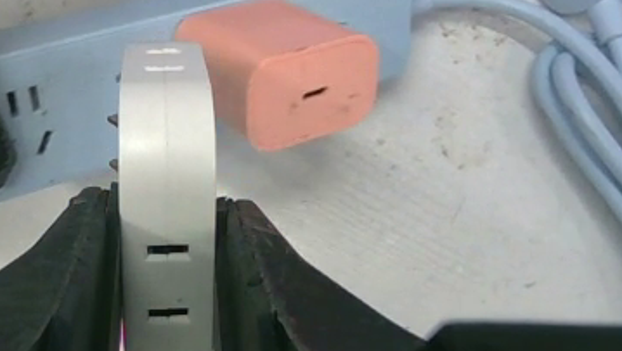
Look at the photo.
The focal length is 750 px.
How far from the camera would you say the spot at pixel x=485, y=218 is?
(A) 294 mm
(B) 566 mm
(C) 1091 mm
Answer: (A)
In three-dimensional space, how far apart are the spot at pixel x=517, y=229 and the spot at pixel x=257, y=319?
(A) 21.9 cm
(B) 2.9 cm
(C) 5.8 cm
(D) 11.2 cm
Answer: (A)
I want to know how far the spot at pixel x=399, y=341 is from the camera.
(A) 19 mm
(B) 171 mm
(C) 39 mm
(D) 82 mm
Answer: (D)
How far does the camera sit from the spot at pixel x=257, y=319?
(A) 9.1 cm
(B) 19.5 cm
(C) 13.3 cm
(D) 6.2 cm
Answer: (A)
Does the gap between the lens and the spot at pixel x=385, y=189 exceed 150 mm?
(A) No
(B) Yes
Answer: (B)
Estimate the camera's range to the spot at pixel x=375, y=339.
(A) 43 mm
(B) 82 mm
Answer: (B)
